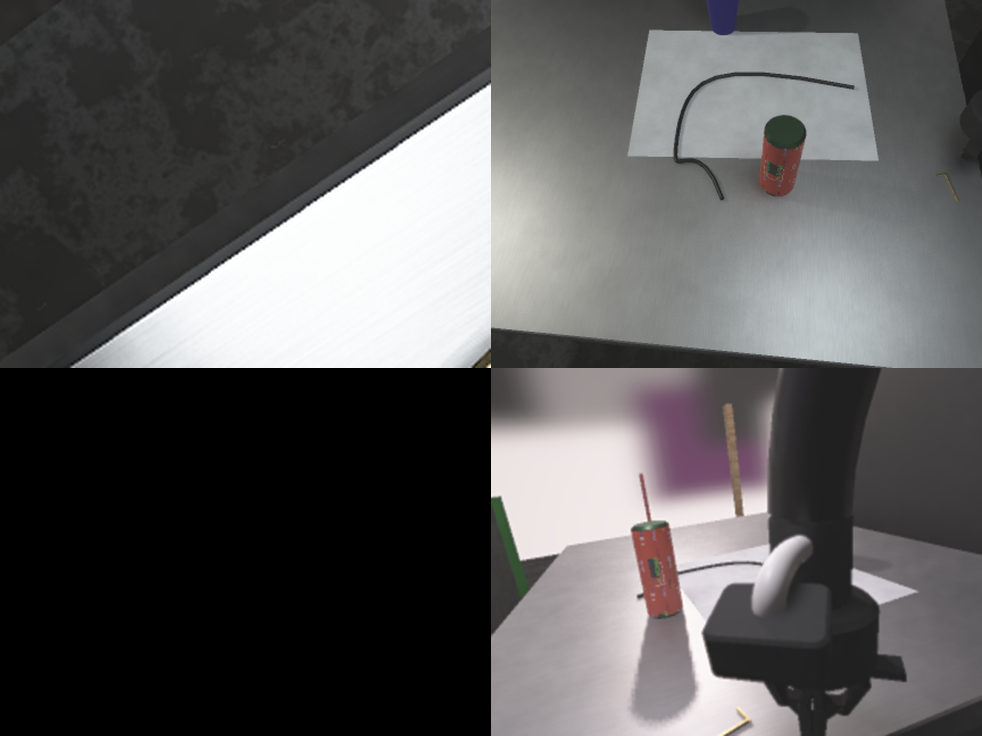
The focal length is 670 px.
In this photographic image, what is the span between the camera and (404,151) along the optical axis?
126 millimetres

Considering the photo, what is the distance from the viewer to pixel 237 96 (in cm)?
86.3

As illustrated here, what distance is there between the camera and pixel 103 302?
0.137 metres

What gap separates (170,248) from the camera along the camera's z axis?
0.472 feet

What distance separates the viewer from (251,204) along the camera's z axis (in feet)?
0.454

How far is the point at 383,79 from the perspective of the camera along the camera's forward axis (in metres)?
0.901

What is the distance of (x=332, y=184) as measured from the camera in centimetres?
12.5
